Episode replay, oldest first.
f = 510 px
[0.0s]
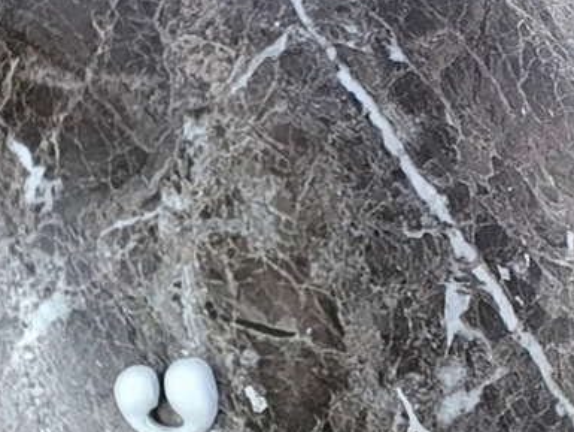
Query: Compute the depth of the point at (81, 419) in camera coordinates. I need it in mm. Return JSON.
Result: {"estimate_mm": 125}
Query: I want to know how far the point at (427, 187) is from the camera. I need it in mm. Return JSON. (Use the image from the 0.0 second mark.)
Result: {"estimate_mm": 165}
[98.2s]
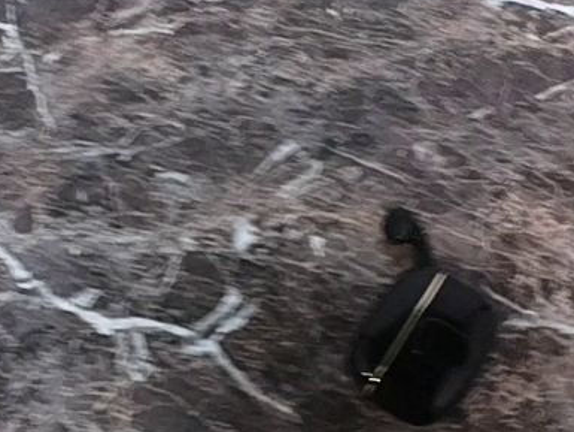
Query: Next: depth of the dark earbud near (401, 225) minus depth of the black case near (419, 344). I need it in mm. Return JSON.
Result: {"estimate_mm": 34}
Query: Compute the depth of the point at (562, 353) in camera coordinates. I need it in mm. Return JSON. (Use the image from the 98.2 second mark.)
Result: {"estimate_mm": 176}
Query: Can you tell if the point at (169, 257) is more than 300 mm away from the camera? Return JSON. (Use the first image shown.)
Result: {"estimate": false}
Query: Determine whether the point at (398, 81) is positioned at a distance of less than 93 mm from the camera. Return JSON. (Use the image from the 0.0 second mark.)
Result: {"estimate": false}
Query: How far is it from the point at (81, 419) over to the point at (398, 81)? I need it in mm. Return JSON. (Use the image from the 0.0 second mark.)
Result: {"estimate_mm": 153}
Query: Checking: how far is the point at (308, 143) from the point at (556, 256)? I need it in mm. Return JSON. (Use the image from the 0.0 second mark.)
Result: {"estimate_mm": 95}
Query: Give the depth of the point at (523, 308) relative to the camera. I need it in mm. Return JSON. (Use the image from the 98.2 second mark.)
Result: {"estimate_mm": 186}
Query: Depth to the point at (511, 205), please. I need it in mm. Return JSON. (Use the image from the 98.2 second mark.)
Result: {"estimate_mm": 207}
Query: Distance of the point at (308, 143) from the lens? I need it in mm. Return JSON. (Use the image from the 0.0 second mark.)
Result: {"estimate_mm": 165}
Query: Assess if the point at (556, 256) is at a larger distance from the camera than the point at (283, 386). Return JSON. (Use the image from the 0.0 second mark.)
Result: {"estimate": true}
